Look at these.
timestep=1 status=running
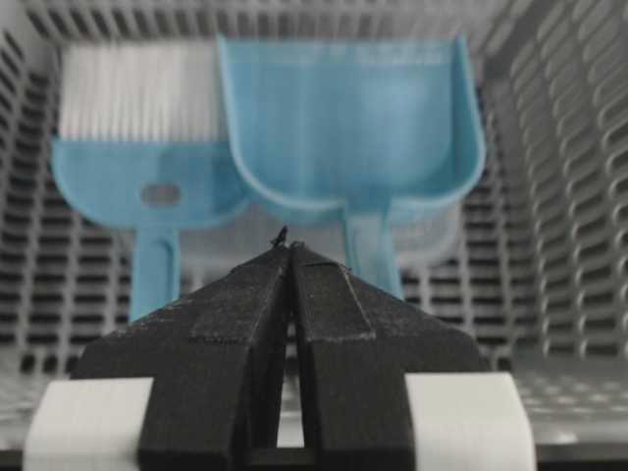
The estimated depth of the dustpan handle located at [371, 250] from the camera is thirty-four centimetres.
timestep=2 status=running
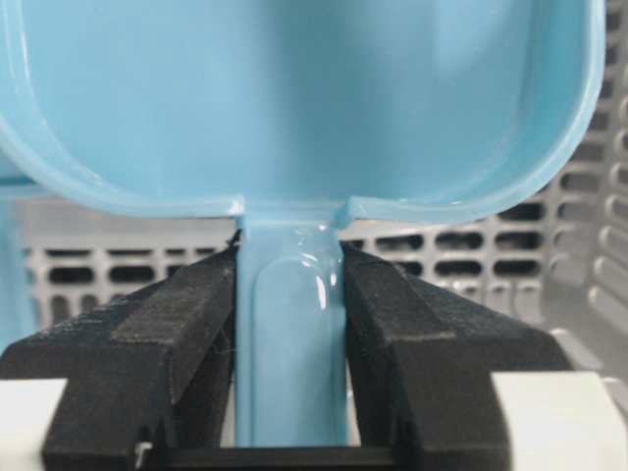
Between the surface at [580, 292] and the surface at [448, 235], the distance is seven centimetres.
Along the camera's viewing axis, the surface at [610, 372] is twenty-seven centimetres out.
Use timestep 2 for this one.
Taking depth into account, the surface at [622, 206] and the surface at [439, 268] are nine centimetres apart.
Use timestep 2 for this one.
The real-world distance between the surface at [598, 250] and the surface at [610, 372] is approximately six centimetres.
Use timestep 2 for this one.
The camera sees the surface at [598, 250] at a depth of twenty-nine centimetres.
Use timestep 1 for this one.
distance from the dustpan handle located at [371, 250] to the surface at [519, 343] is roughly sixteen centimetres
